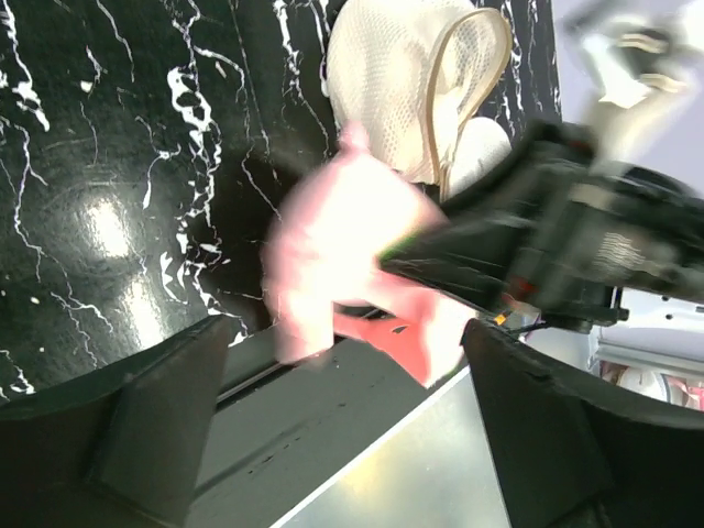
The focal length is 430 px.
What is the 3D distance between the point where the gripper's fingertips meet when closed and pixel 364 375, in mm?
286

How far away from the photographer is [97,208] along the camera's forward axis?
267mm

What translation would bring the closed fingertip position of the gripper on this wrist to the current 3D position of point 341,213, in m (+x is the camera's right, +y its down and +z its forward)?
(-0.005, -0.050, 0.093)

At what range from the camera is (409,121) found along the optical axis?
0.348 m

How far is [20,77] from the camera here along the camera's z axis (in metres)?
0.239

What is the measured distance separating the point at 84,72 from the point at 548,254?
290 mm

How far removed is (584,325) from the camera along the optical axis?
0.453 meters

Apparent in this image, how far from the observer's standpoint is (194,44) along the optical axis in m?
0.297

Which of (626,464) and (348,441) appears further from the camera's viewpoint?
(348,441)

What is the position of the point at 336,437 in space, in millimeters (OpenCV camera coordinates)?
(-16, 159, 403)

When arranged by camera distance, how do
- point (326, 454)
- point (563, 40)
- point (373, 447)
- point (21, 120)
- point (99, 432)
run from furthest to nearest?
1. point (563, 40)
2. point (373, 447)
3. point (326, 454)
4. point (21, 120)
5. point (99, 432)

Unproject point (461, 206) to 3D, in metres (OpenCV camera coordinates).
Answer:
(0.059, -0.034, 0.234)

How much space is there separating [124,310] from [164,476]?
0.214m

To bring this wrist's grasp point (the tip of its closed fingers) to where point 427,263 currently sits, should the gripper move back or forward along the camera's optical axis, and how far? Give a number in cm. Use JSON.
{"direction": "forward", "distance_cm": 9.2}

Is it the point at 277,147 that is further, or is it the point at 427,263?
the point at 277,147

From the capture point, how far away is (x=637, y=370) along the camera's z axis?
2.547ft

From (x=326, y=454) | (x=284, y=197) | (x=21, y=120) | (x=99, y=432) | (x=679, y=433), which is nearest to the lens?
(x=679, y=433)

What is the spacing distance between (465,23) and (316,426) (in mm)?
351

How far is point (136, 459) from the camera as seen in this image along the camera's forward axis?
8.6 cm

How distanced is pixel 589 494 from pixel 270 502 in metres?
0.350

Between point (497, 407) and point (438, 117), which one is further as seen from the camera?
point (438, 117)

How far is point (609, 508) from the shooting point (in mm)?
68

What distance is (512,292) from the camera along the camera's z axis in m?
0.234

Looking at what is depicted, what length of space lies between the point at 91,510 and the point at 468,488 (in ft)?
1.890

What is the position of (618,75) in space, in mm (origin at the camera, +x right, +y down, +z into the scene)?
(118, -86, 189)

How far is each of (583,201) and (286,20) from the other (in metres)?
0.270

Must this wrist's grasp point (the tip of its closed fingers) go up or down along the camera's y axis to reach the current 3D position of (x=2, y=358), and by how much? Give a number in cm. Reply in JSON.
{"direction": "down", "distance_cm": 3.2}
